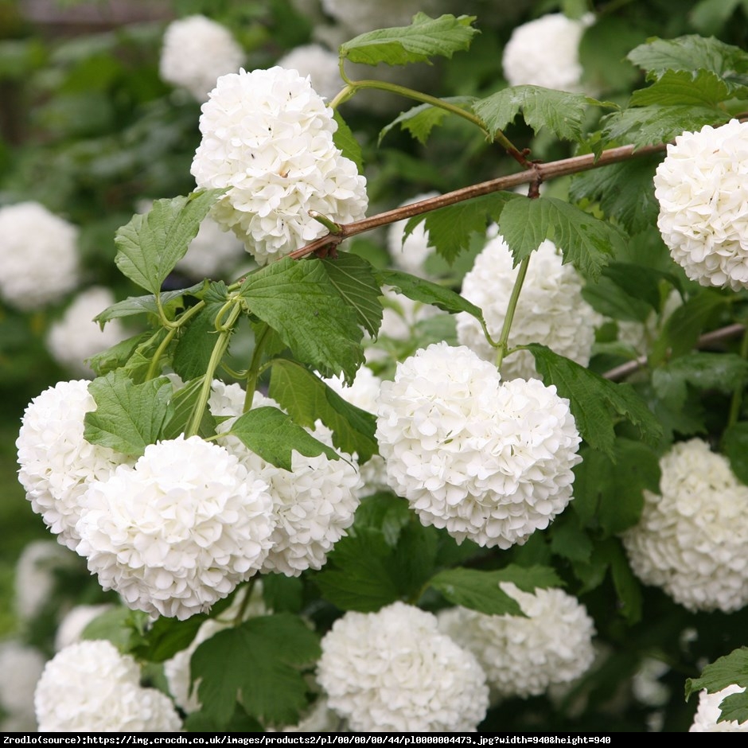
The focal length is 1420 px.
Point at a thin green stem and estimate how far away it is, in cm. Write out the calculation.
Position in the image: (511, 312)
Opposite edges: (496, 368), (528, 255)
Span in pixels = √((528 − 496)² + (368 − 255)²) = 117 px
Real span ≈ 4.2 cm
Distance = focal length × real span ÷ span in pixels = 1420 × 4.2 ÷ 117 = 51.0 cm
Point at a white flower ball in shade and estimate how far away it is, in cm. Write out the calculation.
Position in the image: (477, 446)
Opposite edges: (383, 383), (559, 512)
Span in pixels = √((559 − 383)² + (512 − 383)²) = 218 px
Real span ≈ 7.1 cm
Distance = focal length × real span ÷ span in pixels = 1420 × 7.1 ÷ 218 = 46.2 cm
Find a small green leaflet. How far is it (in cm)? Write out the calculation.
Position in the image: (411, 41)
Opposite edges: (340, 54), (477, 30)
Span in pixels = √((477 − 340)² + (54 − 30)²) = 139 px
Real span ≈ 4.9 cm
Distance = focal length × real span ÷ span in pixels = 1420 × 4.9 ÷ 139 = 50.1 cm
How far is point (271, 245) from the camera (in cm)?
46.7
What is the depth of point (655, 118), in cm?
49.2
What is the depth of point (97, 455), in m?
0.452
